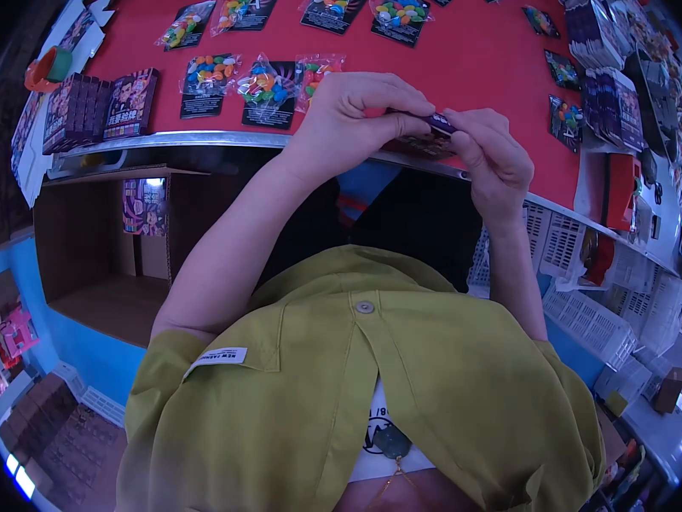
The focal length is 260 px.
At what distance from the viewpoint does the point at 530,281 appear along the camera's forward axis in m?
0.241

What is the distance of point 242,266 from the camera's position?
0.219 meters

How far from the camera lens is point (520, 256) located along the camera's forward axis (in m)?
0.228

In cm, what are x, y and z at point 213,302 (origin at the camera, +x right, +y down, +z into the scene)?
(-11.2, 4.1, 20.9)

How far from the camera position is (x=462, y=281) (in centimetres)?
44.2

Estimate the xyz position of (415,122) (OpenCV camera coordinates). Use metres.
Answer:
(0.056, -0.102, 0.176)

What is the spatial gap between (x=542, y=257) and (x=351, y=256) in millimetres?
940

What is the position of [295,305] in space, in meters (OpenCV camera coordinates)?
(-0.034, 0.036, 0.189)

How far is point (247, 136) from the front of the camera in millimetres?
261

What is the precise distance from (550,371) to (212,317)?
0.291m

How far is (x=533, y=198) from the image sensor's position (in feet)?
0.941

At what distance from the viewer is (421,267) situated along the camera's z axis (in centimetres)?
32.1

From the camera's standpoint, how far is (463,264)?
468mm

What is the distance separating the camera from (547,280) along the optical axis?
104.7cm
